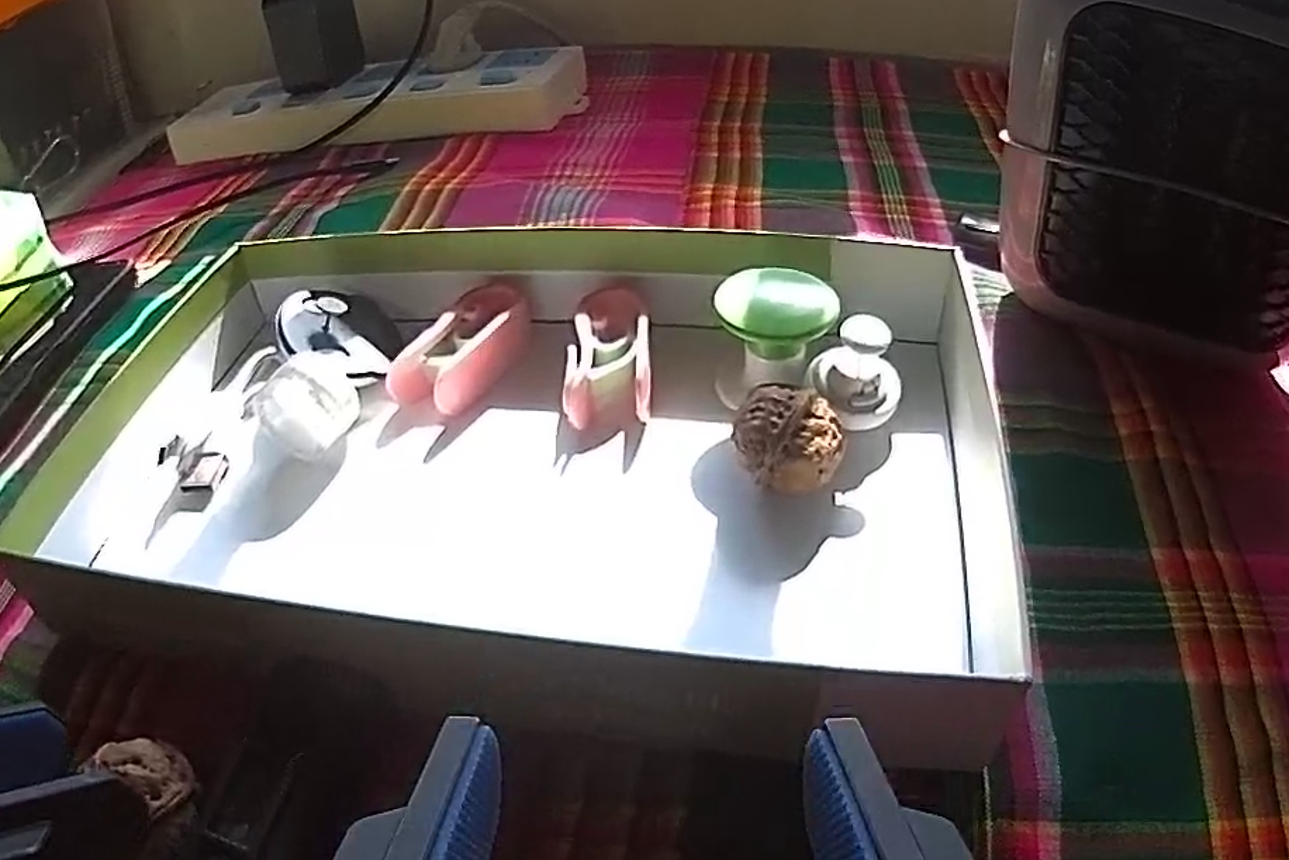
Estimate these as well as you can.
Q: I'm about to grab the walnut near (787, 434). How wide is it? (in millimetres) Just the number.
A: 27
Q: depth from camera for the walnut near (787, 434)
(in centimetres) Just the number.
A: 20.3
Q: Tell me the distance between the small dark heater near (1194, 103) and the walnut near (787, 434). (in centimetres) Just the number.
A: 15.6
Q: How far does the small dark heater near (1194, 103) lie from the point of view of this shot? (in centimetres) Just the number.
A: 18.7
